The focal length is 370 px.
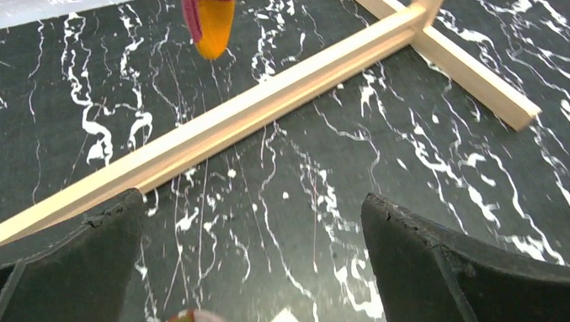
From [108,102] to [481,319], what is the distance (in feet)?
1.138

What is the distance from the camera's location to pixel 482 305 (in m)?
0.074

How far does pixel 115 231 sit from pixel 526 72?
0.400 metres

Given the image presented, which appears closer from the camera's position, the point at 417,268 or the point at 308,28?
the point at 417,268

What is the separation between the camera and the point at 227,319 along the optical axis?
0.825ft

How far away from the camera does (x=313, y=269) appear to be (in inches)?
10.63

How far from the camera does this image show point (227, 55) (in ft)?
1.214

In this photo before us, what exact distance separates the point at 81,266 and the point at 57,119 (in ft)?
0.955

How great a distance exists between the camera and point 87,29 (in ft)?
1.260

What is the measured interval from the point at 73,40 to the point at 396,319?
413 millimetres

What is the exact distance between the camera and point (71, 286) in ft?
0.289

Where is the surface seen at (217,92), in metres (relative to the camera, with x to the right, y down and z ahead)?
(-0.065, -0.066, 0.346)

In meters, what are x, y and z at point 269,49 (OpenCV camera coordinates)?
(-0.016, -0.116, 0.376)

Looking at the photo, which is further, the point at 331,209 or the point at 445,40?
the point at 445,40

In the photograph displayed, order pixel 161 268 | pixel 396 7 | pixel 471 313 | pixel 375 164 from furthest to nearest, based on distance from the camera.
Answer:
pixel 396 7, pixel 375 164, pixel 161 268, pixel 471 313

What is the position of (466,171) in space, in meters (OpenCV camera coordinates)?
(0.150, 0.009, 0.313)

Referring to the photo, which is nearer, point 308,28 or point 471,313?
point 471,313

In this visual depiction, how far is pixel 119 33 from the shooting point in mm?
382

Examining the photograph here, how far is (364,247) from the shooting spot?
0.279 m

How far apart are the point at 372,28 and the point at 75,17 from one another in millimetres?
327

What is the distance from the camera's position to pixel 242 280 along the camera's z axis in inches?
10.39

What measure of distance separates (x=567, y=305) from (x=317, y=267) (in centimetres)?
22.4

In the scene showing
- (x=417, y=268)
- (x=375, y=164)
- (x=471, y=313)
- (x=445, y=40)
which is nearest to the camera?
(x=471, y=313)
